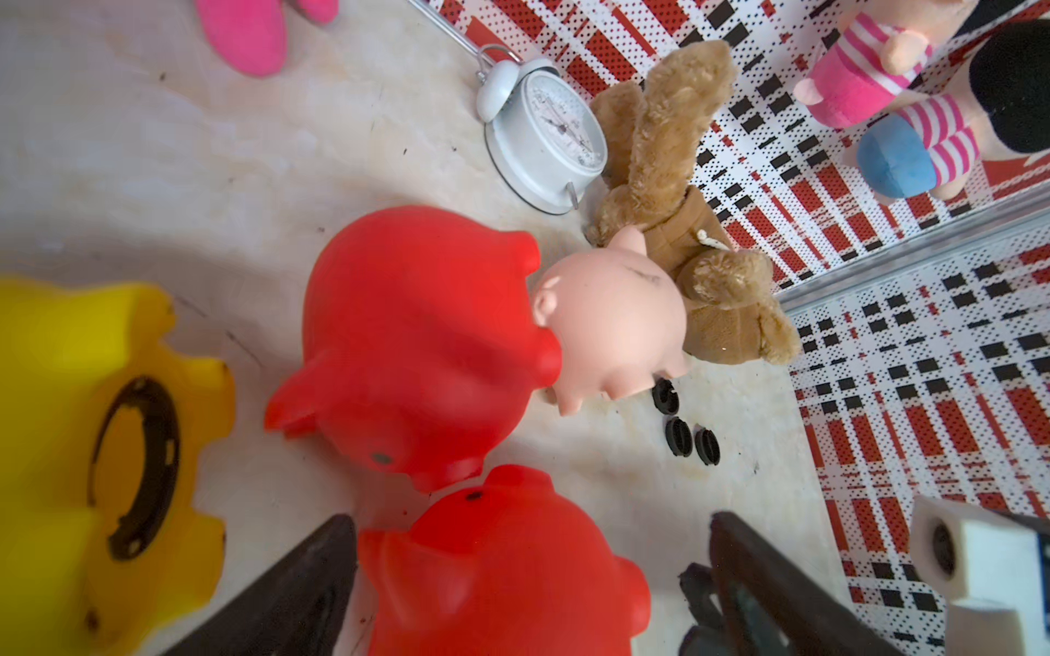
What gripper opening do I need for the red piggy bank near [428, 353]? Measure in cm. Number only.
10.5
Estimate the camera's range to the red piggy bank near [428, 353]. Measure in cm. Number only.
13.1
